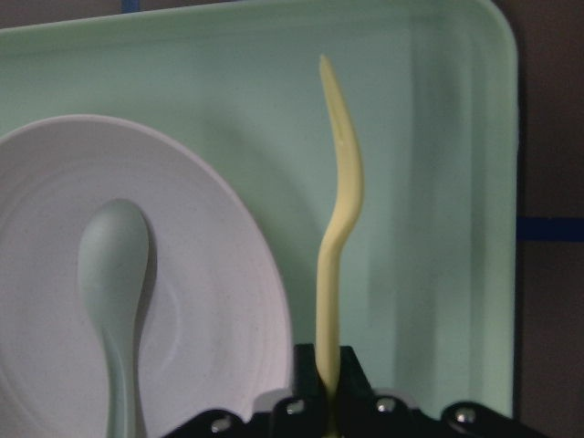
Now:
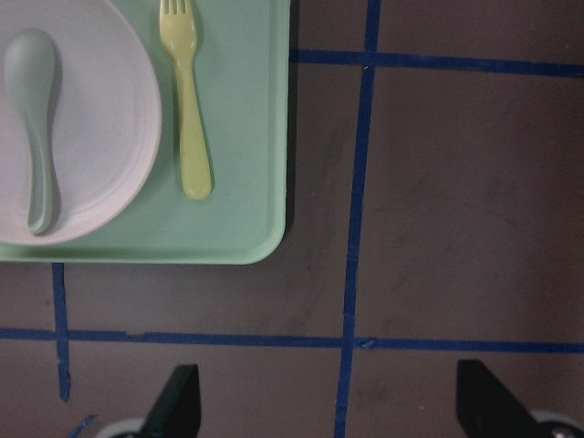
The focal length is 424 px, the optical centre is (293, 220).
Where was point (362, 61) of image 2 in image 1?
out of view
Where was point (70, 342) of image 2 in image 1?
out of view
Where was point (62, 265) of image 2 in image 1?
out of view
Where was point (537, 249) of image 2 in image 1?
out of view
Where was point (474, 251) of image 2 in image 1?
out of view
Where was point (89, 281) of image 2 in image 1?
out of view
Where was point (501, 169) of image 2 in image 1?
out of view
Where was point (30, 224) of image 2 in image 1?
out of view
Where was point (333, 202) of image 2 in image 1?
out of view
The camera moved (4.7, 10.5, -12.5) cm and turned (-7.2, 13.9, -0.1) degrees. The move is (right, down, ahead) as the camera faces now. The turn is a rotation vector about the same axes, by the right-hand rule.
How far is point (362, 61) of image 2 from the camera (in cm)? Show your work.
Same point in image 1: out of view, so can't triangulate
Depth by eye: about 32.3 cm
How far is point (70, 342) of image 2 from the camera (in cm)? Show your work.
Same point in image 1: out of view, so can't triangulate
Depth by eye: about 36.3 cm
